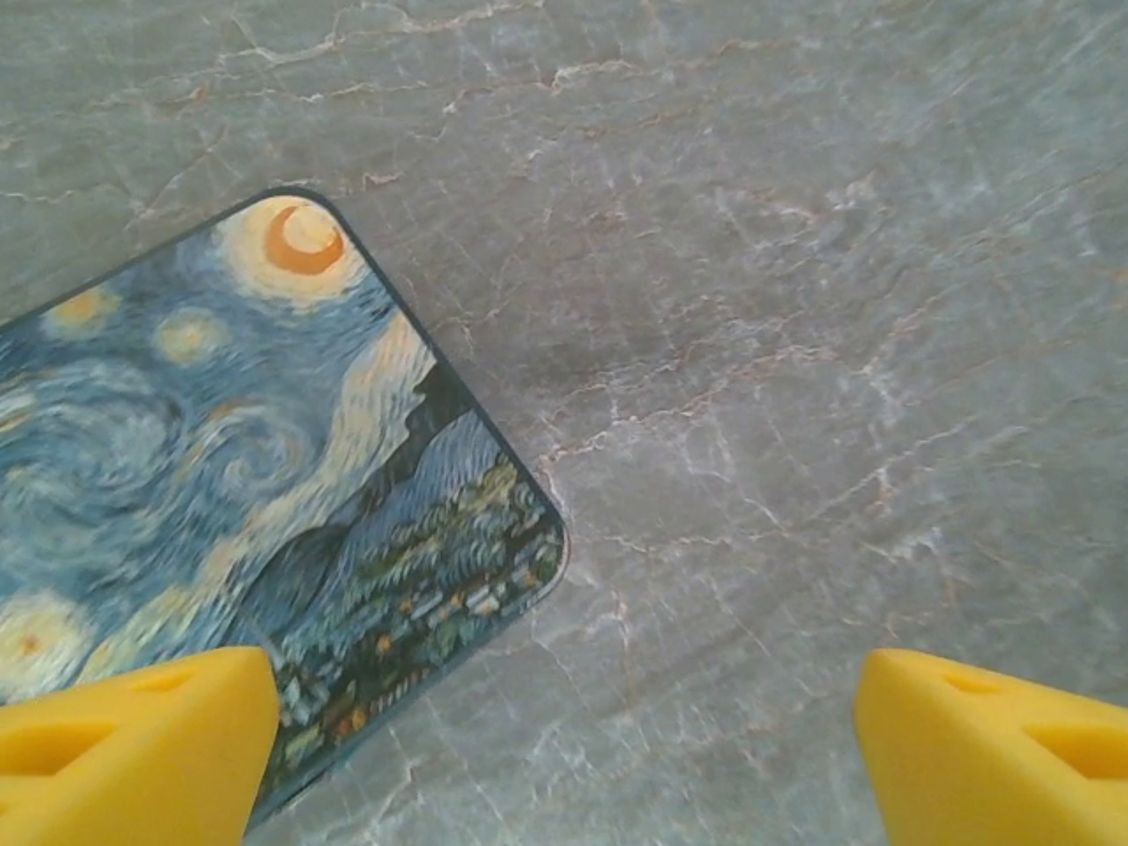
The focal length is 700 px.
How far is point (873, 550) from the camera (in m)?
0.275
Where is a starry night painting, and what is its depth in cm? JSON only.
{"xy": [244, 459], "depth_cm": 16.6}
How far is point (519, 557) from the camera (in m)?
0.173
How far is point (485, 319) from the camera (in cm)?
26.5
